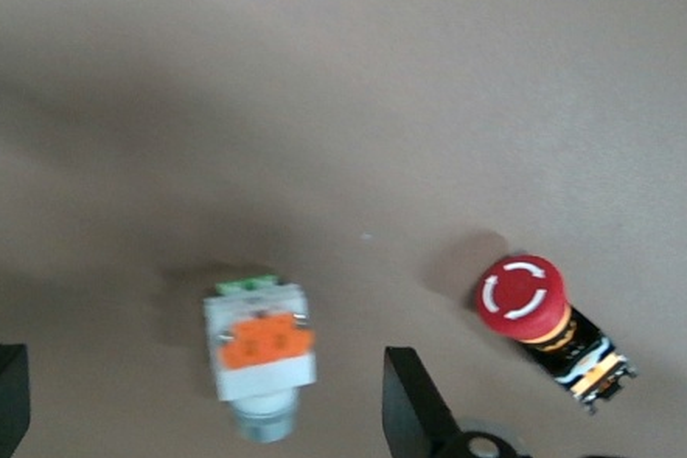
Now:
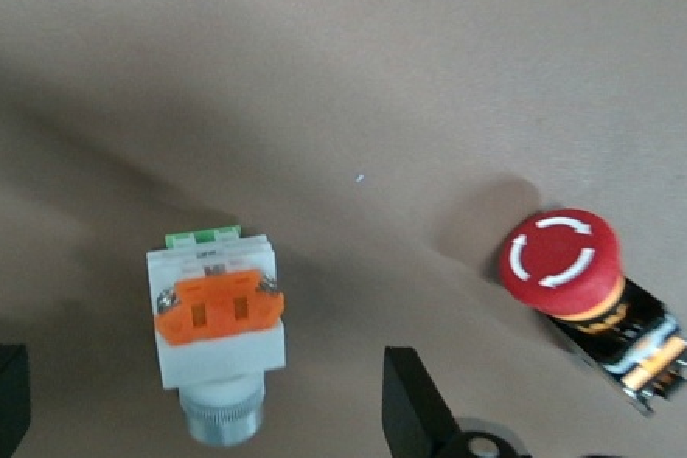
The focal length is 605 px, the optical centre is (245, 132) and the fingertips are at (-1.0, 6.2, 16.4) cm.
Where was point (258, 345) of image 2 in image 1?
[293, 368]
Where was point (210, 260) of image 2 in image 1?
[256, 305]
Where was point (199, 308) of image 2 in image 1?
[249, 342]
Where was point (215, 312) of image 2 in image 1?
[261, 345]
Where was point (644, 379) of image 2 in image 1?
[588, 387]
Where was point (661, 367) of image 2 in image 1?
[600, 377]
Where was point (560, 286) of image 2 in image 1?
[521, 317]
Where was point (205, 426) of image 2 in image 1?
[250, 428]
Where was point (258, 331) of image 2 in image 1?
[293, 358]
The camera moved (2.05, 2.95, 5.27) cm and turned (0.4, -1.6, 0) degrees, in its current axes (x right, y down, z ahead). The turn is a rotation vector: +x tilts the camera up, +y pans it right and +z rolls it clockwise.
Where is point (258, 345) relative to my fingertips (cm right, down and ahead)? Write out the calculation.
Match in image 1: (293, 368)
Lens distortion: small
Without the rotation = (293, 368) rotated by (-0.4, 1.6, 0) degrees = (310, 374)
Parallax in x = 310 − 258 = 52 px
Pixels from centre = 310 − 245 = 65 px
Depth = (focal length × move right − pixels from centre × move ahead) ÷ parallax = (605 × 2.05 − 65 × 5.27) ÷ 52 = (1240.25 − 342.55) ÷ 52 = 897.7 ÷ 52 = 17.3 cm
Right of the camera = (x − centre x) × depth ÷ focal length = (258 − 245) × 17.3 ÷ 605 = 0.4 cm
Down from the camera = (y − centre y) × depth ÷ focal length = (345 − 132) × 17.3 ÷ 605 = 6.1 cm
From the fingertips = (right, down, depth) − fingertips = (0.4, 6.1, 17.3) − (-1.0, 6.2, 16.4) = (1.4, -0.1, 0.9) cm
Would closing now pinch that exact spot? maybe
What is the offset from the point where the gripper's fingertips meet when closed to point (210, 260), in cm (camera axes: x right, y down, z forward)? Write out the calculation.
Match in image 1: (256, 305)
Lens distortion: small
Without the rotation = (256, 305) rotated by (-0.4, 1.6, 0) degrees = (273, 310)
Parallax in x = 273 − 210 = 63 px
Pixels from centre = 273 − 245 = 28 px
Depth = (focal length × move right − pixels from centre × move ahead) ÷ parallax = (605 × 2.05 − 28 × 5.27) ÷ 63 = (1240.25 − 147.56) ÷ 63 = 1092.69 ÷ 63 = 17.3 cm
Right of the camera = (x − centre x) × depth ÷ focal length = (210 − 245) × 17.3 ÷ 605 = -1.0 cm
Down from the camera = (y − centre y) × depth ÷ focal length = (260 − 132) × 17.3 ÷ 605 = 3.7 cm
From the fingertips = (right, down, depth) − fingertips = (-1.0, 3.7, 17.3) − (-1.0, 6.2, 16.4) = (0.0, -2.5, 0.9) cm
Would closing now pinch that exact spot? no
